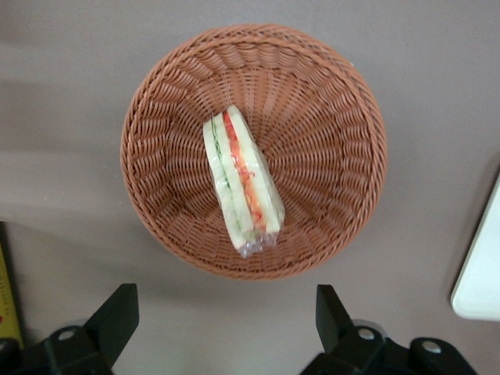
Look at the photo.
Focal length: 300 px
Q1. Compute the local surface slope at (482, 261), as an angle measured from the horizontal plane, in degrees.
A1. 2

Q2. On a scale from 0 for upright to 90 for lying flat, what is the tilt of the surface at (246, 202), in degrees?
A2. 45

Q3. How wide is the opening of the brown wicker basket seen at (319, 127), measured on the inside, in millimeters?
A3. 273

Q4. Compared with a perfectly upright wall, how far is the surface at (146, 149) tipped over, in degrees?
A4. 28

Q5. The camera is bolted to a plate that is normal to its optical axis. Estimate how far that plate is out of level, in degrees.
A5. 21

